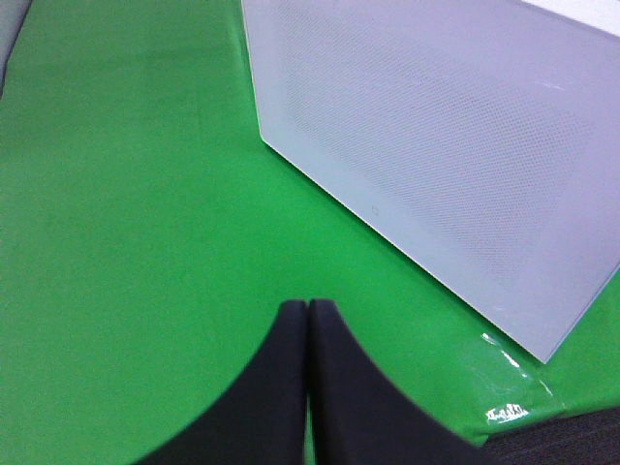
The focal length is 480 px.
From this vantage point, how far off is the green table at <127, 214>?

0.488 m

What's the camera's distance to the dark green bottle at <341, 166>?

Not in frame

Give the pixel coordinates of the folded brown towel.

No folded brown towel in view

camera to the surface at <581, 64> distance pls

0.224 m

